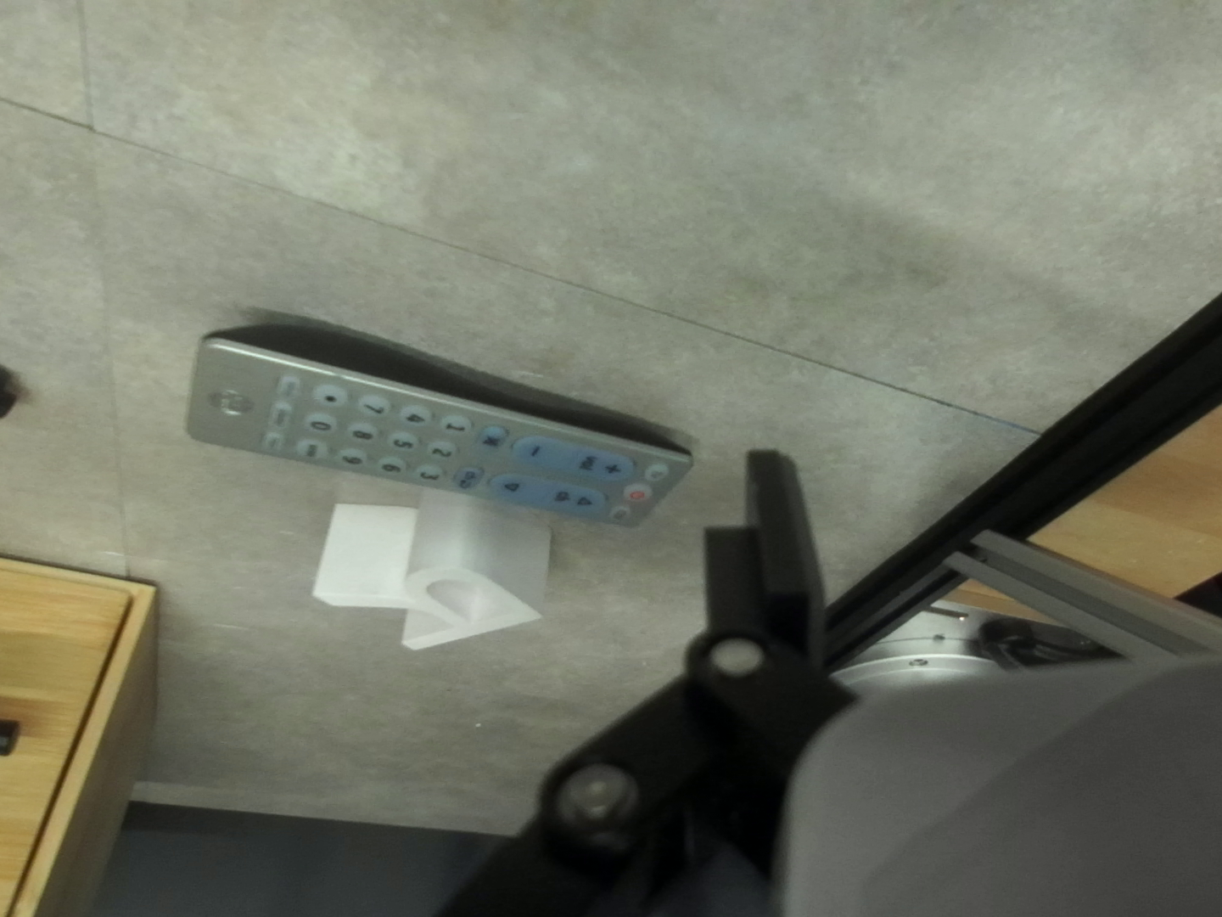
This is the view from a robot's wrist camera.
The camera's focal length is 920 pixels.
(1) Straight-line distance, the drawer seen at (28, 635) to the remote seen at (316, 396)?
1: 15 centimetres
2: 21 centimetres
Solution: 2: 21 centimetres
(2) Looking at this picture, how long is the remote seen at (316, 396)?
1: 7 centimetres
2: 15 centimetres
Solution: 2: 15 centimetres
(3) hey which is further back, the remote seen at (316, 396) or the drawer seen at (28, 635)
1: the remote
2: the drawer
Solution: 2: the drawer
